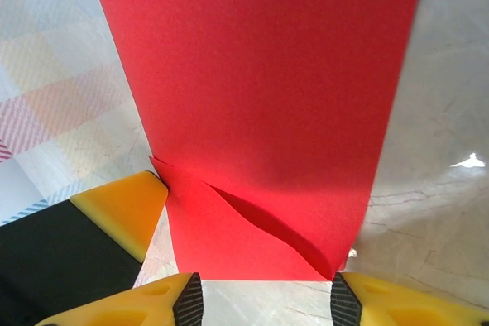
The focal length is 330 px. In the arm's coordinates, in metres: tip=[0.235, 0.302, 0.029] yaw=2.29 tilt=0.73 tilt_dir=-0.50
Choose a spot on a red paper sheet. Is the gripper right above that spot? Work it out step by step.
Red paper sheet: at (261, 69)
Spot straight below the gripper: (303, 246)
Gap right in the image ≈ -0.016 m
Gap up in the image ≈ 0.055 m
Image right, in the arm's axes = (cos(yaw), sin(yaw)) = (cos(2.29), sin(2.29)) = (-0.659, 0.752)
Image up, in the arm's axes = (-sin(yaw), cos(yaw)) = (-0.752, -0.659)
Move = gap right × image right + gap up × image up = -0.016 × (-0.659, 0.752) + 0.055 × (-0.752, -0.659) = (-0.031, -0.048) m
Target = tip + move = (0.235, 0.302) + (-0.031, -0.048) = (0.204, 0.254) m
Length of the move = √((-0.031)² + (-0.048)²) = 0.057 m
Lined up (within 0.02 m)? 0.057 ≥ 0.02, so no
